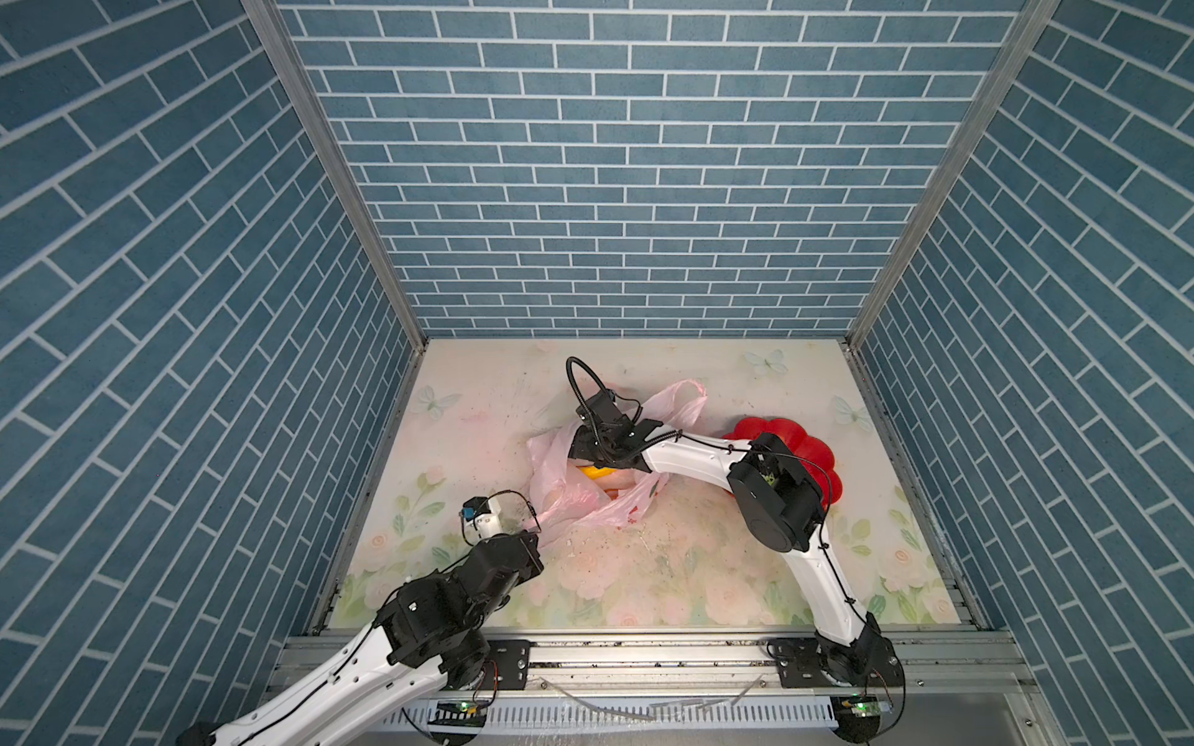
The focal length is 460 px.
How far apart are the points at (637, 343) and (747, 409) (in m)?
0.34
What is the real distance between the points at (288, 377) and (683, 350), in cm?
85.5
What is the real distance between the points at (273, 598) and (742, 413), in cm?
96.4
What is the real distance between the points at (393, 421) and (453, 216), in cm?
51.5
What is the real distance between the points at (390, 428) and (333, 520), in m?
0.26
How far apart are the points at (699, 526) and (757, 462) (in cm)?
35.1
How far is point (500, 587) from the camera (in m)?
0.58
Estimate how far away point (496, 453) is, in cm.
101.6
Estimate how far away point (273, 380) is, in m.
0.74
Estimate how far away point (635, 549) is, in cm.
87.9
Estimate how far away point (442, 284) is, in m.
1.13
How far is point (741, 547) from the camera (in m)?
0.88
